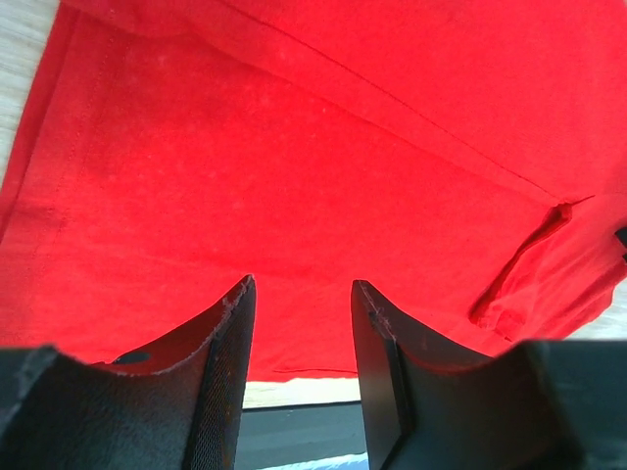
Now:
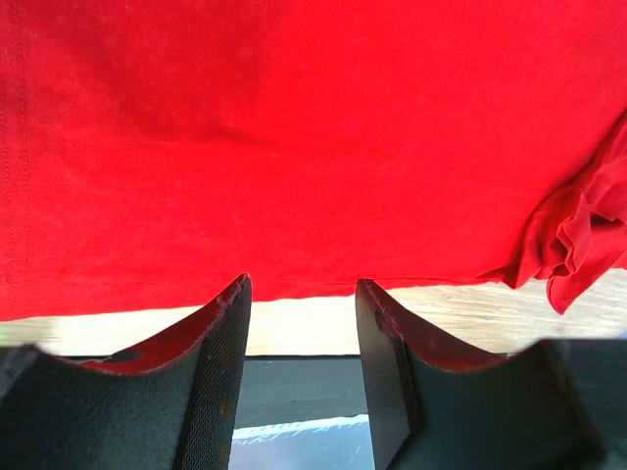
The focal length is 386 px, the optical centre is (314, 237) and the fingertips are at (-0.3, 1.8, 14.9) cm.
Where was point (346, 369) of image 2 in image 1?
[353, 413]
